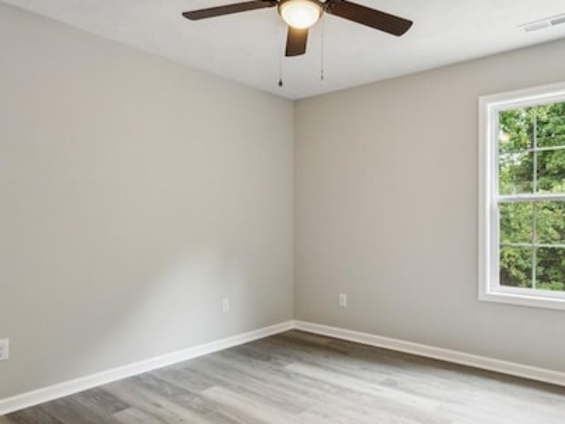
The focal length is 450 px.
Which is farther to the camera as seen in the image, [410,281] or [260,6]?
[410,281]

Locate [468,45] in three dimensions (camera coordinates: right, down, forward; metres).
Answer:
(1.41, -1.25, 3.32)

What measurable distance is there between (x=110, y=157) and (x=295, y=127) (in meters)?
2.15

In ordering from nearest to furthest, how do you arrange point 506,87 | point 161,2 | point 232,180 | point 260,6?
point 260,6 → point 161,2 → point 506,87 → point 232,180

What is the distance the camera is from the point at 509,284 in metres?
3.47

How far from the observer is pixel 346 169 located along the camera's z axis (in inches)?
175

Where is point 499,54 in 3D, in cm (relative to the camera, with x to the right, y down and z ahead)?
(171, -124, 346)

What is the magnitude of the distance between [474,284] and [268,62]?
250 centimetres

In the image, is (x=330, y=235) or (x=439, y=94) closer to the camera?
(x=439, y=94)

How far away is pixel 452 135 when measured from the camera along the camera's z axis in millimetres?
3710

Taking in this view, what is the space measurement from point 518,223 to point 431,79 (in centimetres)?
142

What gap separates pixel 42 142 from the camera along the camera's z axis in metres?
3.04

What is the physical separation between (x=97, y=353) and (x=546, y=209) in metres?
3.48

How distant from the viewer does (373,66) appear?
3.81 meters

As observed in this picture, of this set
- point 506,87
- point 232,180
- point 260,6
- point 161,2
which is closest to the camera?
point 260,6

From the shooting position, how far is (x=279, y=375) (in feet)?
11.1

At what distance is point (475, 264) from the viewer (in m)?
3.55

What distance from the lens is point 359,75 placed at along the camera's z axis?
13.3 ft

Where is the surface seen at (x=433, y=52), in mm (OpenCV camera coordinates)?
(1191, -1244, 3474)

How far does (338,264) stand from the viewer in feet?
14.8

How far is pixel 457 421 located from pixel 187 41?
124 inches

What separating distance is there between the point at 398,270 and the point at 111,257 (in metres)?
2.43
